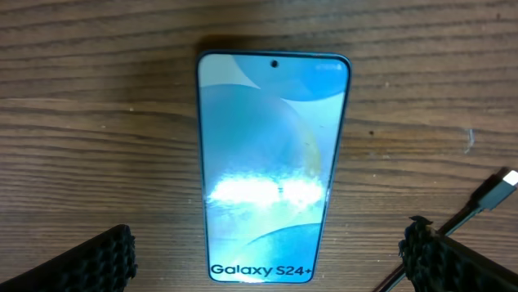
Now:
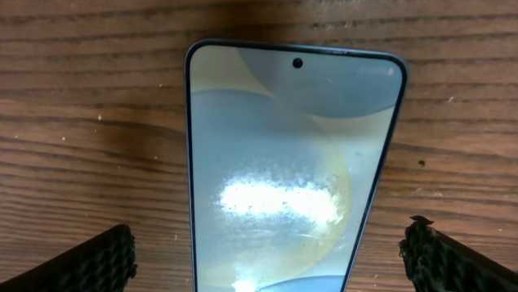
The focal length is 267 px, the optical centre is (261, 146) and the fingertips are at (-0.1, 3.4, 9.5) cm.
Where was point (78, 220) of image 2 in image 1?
[114, 191]
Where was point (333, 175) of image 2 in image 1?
[305, 144]
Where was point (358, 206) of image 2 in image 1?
[325, 167]
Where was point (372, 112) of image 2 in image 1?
[329, 96]
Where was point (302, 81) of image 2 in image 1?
[279, 76]
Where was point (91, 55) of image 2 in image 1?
[126, 63]
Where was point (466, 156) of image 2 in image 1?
[403, 126]
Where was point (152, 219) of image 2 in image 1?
[171, 187]
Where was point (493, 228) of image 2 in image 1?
[430, 181]
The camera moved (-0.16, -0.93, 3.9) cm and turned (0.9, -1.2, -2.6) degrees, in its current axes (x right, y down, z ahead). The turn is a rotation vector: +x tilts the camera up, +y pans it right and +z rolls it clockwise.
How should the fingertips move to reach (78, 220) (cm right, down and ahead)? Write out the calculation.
Match in image 1: (114, 191)
Lens distortion: small
Without the rotation = (114, 191) rotated by (-0.9, 1.2, 2.6) degrees = (119, 188)
Parallax in x = 119 - 78 = 41 px
Pixels from centre = 119 - 261 = -142 px
Depth = (focal length · move right - pixels from centre · move ahead) / parallax = (267 · (-0.16) - (-142) · 3.9) / 41 = (-42.72 - (-553.8)) / 41 = 511.08 / 41 = 12.5 cm
Right of the camera = (x - centre x) · depth / focal length = (78 - 261) · 12.5 / 267 = -8.6 cm
Down from the camera = (y - centre y) · depth / focal length = (220 - 146) · 12.5 / 267 = 3.5 cm
Offset = (right, down, depth) - fingertips = (-8.6, 3.5, 12.5) - (-0.1, 3.4, 9.5) = (-8.5, 0.1, 3.0) cm
Between the fingers? no
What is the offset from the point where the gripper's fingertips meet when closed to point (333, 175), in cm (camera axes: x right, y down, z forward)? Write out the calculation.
Match in image 1: (305, 144)
Lens distortion: small
Without the rotation = (305, 144) rotated by (-0.9, 1.2, 2.6) degrees = (311, 150)
Parallax in y = 150 - 175 = -25 px
Pixels from centre = 150 - 146 = 4 px
Depth = (focal length · move down - pixels from centre · move ahead) / parallax = (267 · (-0.93) - 4 · 3.9) / (-25) = (-248.31 - 15.6) / (-25) = -263.91 / (-25) = 10.6 cm
Right of the camera = (x - centre x) · depth / focal length = (333 - 261) · 10.6 / 267 = 2.9 cm
Down from the camera = (y - centre y) · depth / focal length = (175 - 146) · 10.6 / 267 = 1.2 cm
Offset = (right, down, depth) - fingertips = (2.9, 1.2, 10.6) - (-0.1, 3.4, 9.5) = (3.0, -2.2, 1.1) cm
Between the fingers? no
